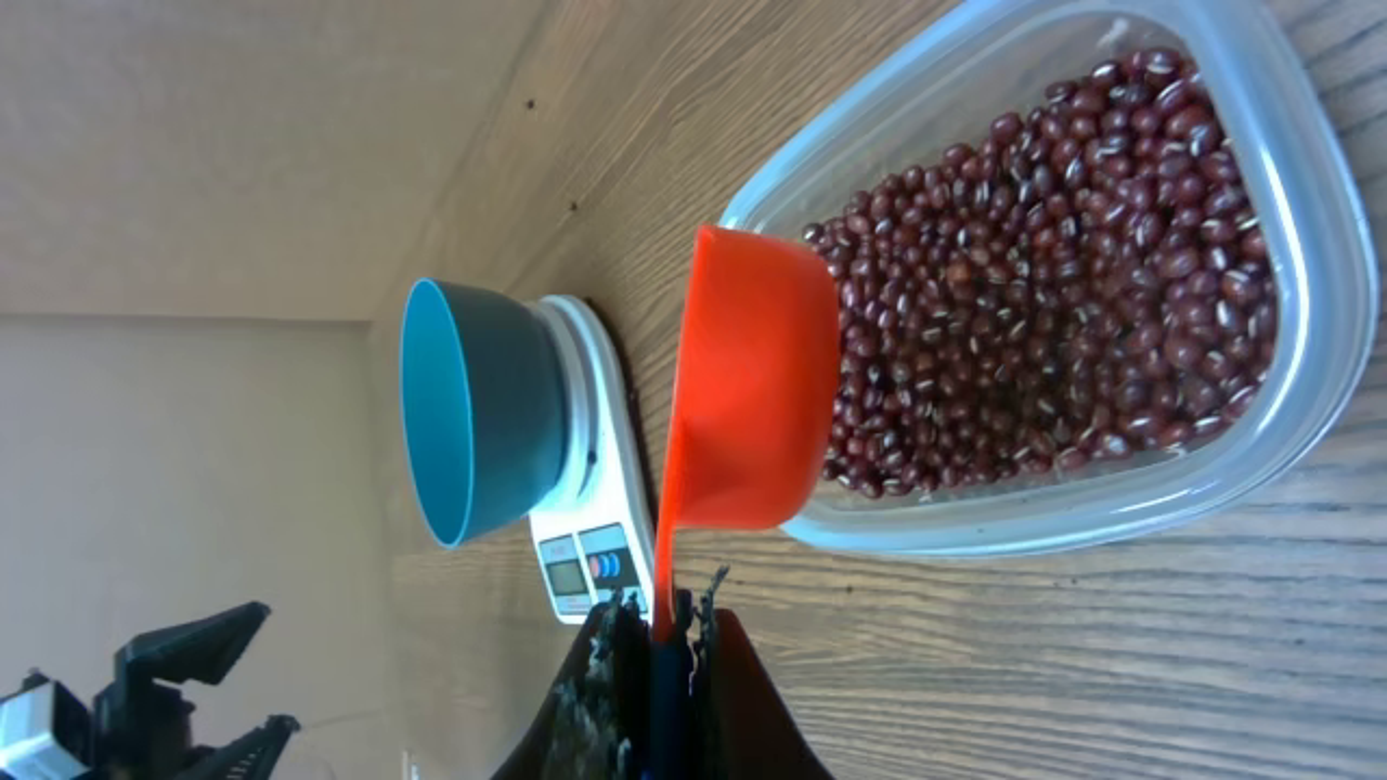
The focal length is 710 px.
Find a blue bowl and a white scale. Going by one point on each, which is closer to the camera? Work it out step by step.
Blue bowl: pixel (480, 358), depth: about 37.5 cm
White scale: pixel (590, 521), depth: about 44.3 cm
Compare the depths: 37.5 < 44.3
Closer: blue bowl
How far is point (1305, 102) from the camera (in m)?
0.113
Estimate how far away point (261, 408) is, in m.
1.047
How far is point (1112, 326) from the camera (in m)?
0.165
